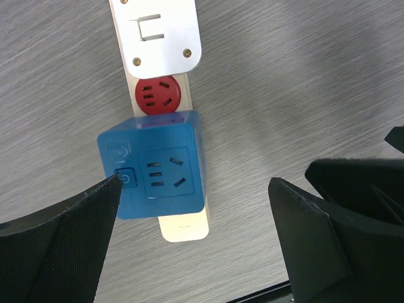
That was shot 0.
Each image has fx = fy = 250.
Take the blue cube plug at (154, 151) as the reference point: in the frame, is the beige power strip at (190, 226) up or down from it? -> Down
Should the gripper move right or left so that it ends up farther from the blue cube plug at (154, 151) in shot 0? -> Right
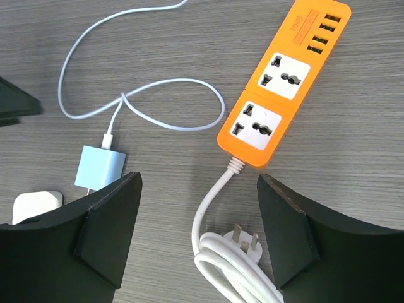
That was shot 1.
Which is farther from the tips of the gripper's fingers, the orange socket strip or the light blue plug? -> The light blue plug
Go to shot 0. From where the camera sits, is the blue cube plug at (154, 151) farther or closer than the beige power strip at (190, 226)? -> Closer
